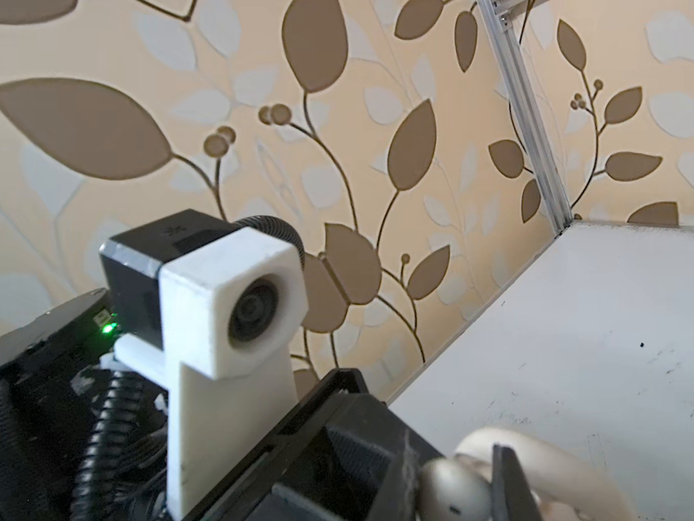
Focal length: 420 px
[INFO] distance camera to the surface at 293,309: 6 inches.
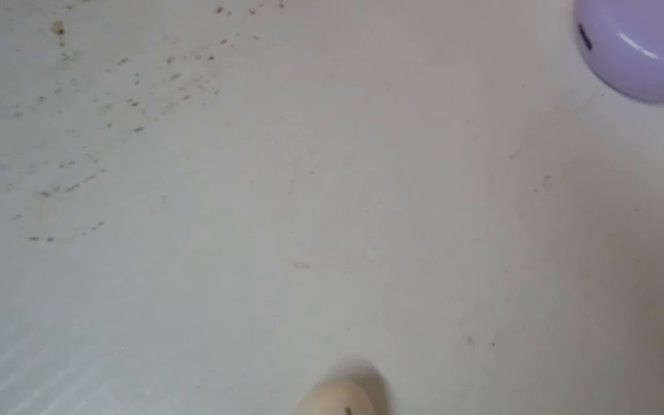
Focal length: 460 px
[INFO] distance camera to the surface at 191,392: 5 inches.
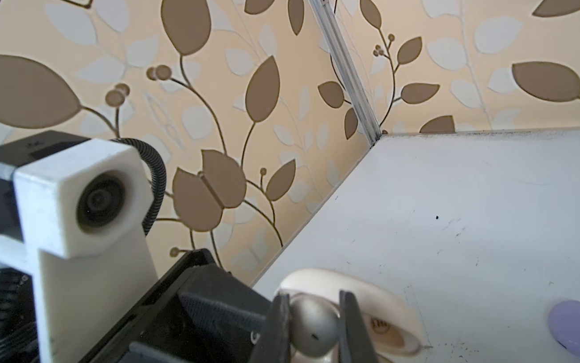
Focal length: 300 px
[INFO] distance camera to the surface at 299,181: 30 inches.
